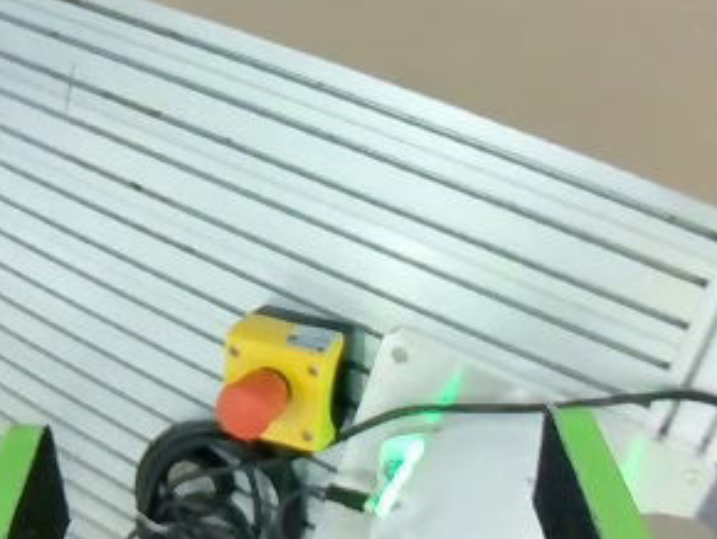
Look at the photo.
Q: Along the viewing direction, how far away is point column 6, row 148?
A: roughly 688 millimeters
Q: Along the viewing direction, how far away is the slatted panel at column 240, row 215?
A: roughly 628 millimeters
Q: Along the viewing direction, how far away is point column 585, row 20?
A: roughly 376 millimeters
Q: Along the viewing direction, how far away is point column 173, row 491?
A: roughly 705 millimeters
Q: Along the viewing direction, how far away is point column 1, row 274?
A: roughly 734 millimeters
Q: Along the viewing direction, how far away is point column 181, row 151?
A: roughly 628 millimeters
